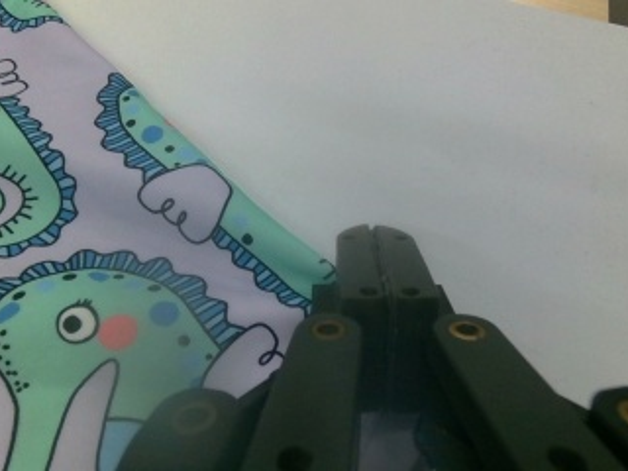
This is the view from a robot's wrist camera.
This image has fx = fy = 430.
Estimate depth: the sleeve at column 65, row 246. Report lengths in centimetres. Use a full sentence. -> The depth of the sleeve at column 65, row 246 is 12 cm.
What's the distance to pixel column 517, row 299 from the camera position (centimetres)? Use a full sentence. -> Pixel column 517, row 299 lies at roughly 11 cm from the camera.
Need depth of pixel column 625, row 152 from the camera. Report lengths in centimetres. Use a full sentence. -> Looking through the camera, pixel column 625, row 152 is about 14 cm away.
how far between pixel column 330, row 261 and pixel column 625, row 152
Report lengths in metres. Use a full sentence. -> The Euclidean distance from pixel column 330, row 261 to pixel column 625, row 152 measures 0.12 m.
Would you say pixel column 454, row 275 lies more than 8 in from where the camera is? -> No
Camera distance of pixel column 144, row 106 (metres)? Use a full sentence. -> In this image, the depth of pixel column 144, row 106 is roughly 0.15 m.
